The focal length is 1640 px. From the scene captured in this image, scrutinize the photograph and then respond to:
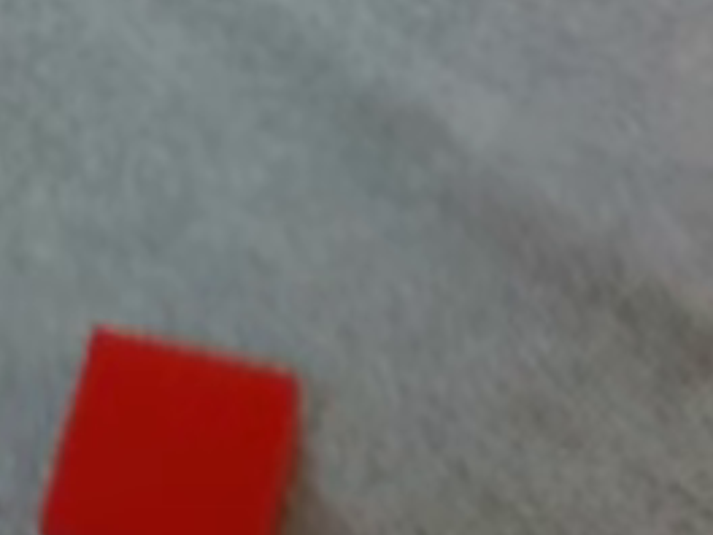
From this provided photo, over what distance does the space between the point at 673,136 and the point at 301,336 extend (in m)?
0.09

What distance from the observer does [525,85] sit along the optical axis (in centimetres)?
36.4

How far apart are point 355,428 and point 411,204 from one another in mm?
51

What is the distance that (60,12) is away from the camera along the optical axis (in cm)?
37.0

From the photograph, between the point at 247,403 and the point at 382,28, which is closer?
the point at 247,403

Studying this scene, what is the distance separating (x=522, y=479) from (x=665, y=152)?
78 millimetres

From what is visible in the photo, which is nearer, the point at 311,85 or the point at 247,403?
the point at 247,403

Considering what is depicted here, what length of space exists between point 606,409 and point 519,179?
2.08 inches

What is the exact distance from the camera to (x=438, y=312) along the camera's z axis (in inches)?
13.50

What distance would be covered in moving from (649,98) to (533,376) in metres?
0.07

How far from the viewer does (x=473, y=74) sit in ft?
1.20

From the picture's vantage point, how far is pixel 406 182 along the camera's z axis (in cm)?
35.4

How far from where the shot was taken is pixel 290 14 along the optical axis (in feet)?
1.22

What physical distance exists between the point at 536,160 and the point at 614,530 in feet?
0.27

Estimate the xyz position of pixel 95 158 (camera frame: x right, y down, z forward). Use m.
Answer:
(-0.056, -0.024, 0.354)

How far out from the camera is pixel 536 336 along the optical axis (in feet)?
1.12

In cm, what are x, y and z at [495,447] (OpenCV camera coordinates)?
(2.8, 3.6, 33.3)

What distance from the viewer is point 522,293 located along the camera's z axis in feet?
1.13

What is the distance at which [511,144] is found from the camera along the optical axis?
358 millimetres

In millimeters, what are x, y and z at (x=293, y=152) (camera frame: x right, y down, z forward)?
(-14, -24, 356)
